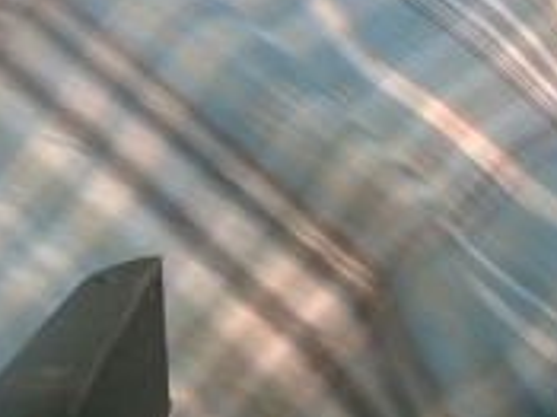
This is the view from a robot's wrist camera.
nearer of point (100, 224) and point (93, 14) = Point (100, 224)
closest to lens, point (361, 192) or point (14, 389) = Point (14, 389)
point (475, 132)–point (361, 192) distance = 31 mm
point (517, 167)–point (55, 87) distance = 99 mm
